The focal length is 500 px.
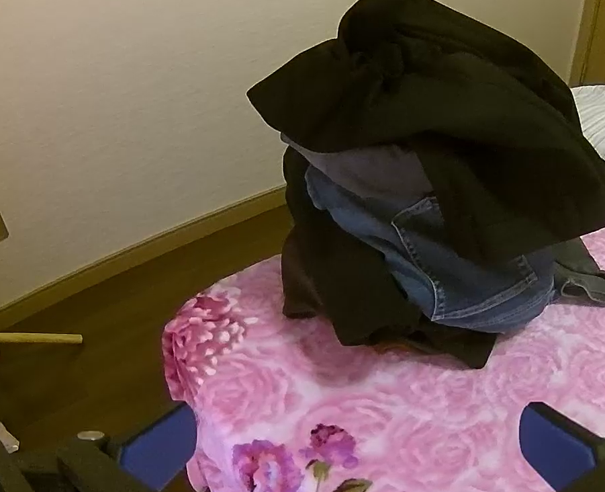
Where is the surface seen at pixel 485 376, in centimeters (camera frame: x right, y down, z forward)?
(24.0, 17.0, 61.6)

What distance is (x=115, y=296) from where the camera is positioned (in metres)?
1.48

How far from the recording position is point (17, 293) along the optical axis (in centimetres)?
133.4

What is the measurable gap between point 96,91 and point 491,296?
1.06m

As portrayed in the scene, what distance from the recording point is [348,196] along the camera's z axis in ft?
1.79

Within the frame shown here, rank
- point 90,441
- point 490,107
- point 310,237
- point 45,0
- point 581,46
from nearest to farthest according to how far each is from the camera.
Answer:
point 90,441, point 490,107, point 310,237, point 45,0, point 581,46

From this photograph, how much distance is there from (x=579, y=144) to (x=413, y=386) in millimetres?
358

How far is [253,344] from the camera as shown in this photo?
639 millimetres

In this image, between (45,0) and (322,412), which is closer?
(322,412)

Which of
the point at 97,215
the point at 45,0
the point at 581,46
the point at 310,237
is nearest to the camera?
the point at 310,237

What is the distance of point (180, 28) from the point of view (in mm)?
1183

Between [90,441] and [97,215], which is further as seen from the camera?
[97,215]

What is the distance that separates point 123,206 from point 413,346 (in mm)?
1040

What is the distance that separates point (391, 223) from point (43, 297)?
1266 mm

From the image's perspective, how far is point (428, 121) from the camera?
0.46 metres

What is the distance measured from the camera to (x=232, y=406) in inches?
23.58

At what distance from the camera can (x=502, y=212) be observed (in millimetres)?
493

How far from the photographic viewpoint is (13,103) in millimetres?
1058

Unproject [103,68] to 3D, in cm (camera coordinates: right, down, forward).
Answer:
(-50.7, -45.0, 114.1)

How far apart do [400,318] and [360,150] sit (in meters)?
0.20

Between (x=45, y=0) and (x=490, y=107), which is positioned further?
(x=45, y=0)

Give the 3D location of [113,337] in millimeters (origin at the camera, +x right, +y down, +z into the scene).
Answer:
(-552, 248, 1371)

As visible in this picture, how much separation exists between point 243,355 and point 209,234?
41.60 inches
